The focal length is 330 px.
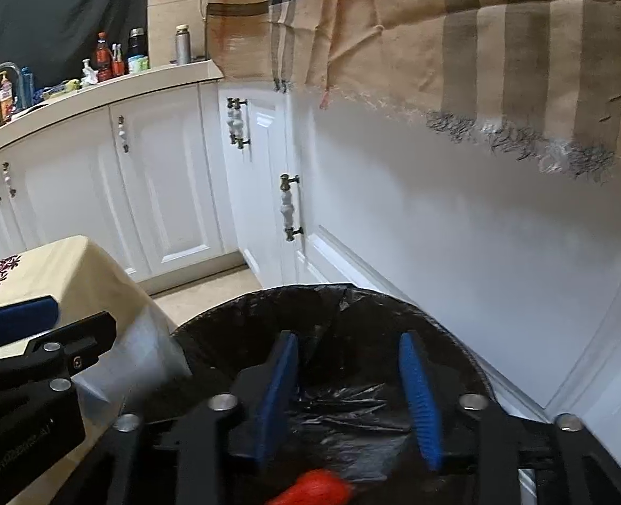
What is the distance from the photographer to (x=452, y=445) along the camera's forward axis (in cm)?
5.9

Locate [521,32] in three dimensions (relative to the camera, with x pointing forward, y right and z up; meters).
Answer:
(0.103, 0.094, 0.105)

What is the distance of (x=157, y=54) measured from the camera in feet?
3.844

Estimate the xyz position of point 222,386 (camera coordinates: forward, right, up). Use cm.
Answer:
(28.1, -8.5, -12.3)

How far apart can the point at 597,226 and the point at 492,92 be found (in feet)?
0.329

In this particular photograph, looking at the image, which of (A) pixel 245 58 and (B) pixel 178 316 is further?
(B) pixel 178 316

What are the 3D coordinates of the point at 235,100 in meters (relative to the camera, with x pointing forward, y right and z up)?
(0.656, -0.173, 0.331)

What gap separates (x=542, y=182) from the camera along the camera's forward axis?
16.5cm

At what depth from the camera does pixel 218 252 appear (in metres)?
1.209

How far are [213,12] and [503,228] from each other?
17.16 inches

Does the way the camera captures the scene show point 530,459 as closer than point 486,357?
Yes

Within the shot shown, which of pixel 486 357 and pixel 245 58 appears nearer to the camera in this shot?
pixel 486 357

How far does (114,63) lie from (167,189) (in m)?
0.809

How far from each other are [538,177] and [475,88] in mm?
75

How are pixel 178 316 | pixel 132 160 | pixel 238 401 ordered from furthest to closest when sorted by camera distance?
pixel 178 316
pixel 132 160
pixel 238 401

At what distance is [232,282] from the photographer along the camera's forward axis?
1205 mm

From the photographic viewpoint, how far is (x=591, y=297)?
14.9cm

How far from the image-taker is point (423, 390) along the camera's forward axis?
83 millimetres

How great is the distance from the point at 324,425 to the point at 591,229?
0.905ft

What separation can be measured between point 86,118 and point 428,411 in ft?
3.561

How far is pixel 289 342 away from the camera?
10.8cm

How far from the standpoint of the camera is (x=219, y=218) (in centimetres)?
114.0

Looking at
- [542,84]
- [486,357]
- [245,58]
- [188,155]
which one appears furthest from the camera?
[188,155]
